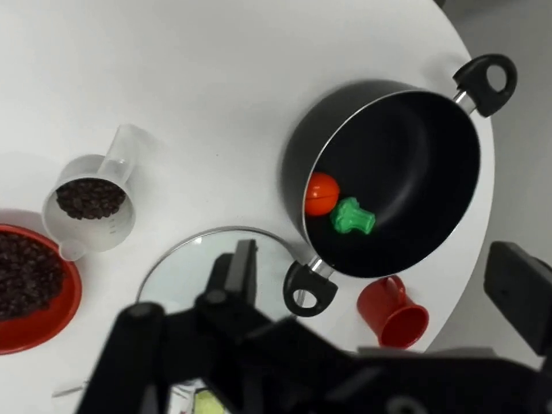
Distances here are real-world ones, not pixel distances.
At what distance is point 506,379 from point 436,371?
15mm

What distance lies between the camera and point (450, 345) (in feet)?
3.104

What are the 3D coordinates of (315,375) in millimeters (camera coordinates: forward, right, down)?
(83, 8, 33)

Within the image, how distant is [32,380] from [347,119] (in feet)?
1.730

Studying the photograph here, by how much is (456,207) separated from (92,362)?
54.4cm

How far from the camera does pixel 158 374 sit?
93 millimetres

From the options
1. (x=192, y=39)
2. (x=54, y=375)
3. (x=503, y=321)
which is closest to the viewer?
(x=192, y=39)

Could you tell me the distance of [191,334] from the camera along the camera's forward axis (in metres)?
0.112

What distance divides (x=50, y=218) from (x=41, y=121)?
0.331ft

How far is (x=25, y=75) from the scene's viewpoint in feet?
1.379

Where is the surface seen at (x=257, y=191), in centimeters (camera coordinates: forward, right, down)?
(55.8, -2.4, -2.0)

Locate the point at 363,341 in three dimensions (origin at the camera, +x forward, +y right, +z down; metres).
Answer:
(0.788, 0.165, 0.253)

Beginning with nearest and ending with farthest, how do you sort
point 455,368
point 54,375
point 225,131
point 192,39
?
point 455,368, point 192,39, point 225,131, point 54,375

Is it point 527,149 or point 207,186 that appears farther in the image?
point 527,149

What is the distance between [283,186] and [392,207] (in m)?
0.189

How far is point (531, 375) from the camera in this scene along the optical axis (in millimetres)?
90

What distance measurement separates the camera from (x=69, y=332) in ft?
1.824

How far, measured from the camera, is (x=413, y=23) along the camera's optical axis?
529 mm

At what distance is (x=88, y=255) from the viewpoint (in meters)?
0.521

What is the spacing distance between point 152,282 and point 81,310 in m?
0.093

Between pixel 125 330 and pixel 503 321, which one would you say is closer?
pixel 125 330

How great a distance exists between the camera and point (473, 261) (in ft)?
2.588
